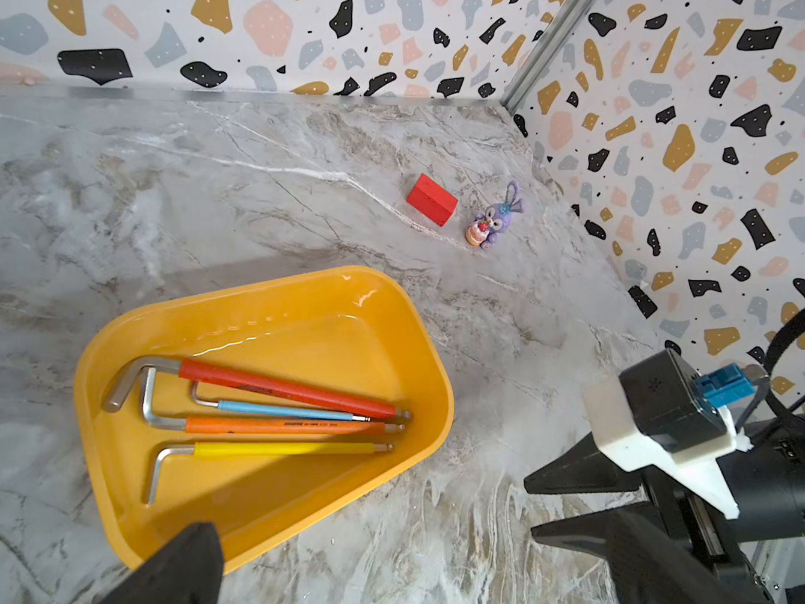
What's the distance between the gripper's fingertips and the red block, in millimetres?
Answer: 443
